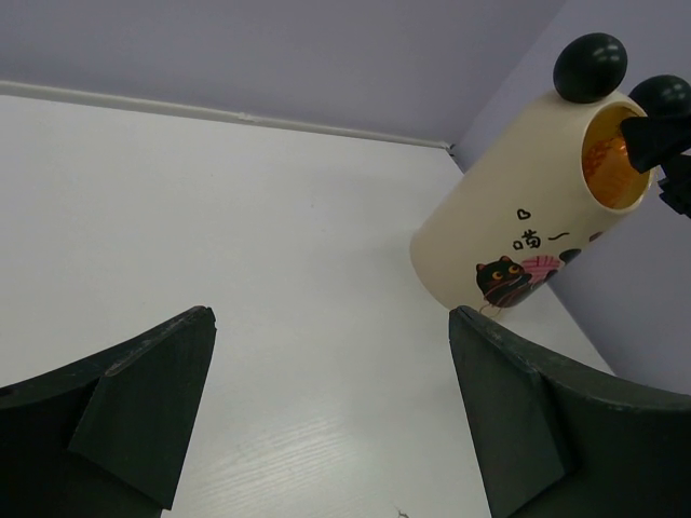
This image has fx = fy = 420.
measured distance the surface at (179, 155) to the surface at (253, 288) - 240 millimetres
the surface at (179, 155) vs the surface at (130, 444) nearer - the surface at (130, 444)
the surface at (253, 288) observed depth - 516 millimetres
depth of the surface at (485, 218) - 561 millimetres
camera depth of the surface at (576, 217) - 503 millimetres
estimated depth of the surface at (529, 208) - 520 millimetres
